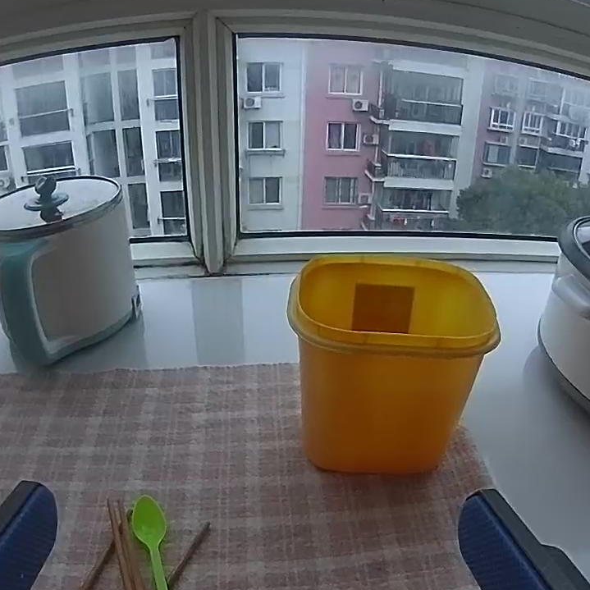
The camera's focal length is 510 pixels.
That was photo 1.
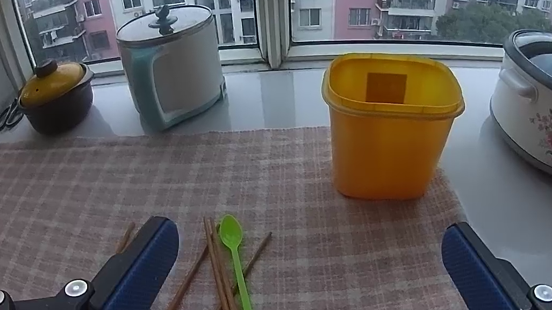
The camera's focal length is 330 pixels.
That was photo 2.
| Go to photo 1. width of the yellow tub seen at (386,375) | 12.3 centimeters |
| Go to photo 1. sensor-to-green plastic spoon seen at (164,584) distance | 30.4 centimeters |
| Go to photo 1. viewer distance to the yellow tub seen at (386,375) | 31.7 centimeters |
